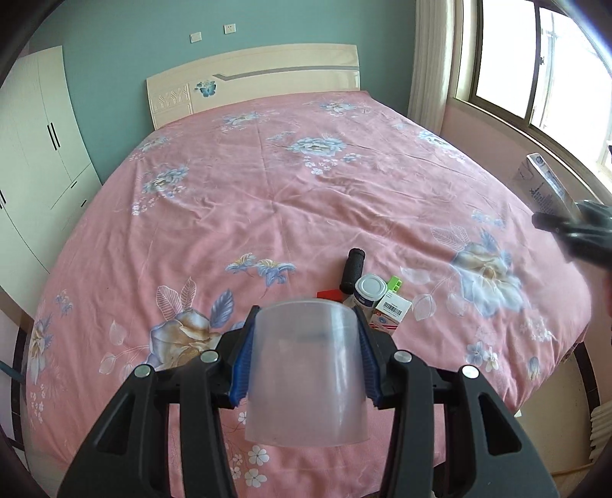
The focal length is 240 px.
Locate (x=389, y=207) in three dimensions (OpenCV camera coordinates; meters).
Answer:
(0.203, -0.118, 0.555)

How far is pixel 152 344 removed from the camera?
33.7 cm

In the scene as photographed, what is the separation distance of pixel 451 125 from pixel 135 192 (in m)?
2.157

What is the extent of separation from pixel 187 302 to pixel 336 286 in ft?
0.924

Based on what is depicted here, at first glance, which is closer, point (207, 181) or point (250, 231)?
point (250, 231)

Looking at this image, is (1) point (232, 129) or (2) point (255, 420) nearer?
(2) point (255, 420)

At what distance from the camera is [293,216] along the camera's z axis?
1.811 feet

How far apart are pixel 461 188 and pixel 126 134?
249.2 centimetres

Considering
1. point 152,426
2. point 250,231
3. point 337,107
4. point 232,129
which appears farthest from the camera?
point 337,107

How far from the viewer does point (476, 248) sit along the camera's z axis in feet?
1.464

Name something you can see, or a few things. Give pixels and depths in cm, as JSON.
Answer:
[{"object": "tub", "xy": [369, 290], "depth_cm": 34.3}, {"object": "pink bed", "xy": [267, 199], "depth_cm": 60.3}]

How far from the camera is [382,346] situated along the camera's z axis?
0.086 meters

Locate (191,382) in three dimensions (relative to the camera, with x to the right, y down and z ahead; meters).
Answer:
(-0.039, 0.043, 0.062)

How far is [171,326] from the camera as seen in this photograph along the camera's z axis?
0.361m

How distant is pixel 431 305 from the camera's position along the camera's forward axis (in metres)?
0.368

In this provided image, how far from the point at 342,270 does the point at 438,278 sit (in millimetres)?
194

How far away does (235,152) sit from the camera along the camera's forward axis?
0.851 metres

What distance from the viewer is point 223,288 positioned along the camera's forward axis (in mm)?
414
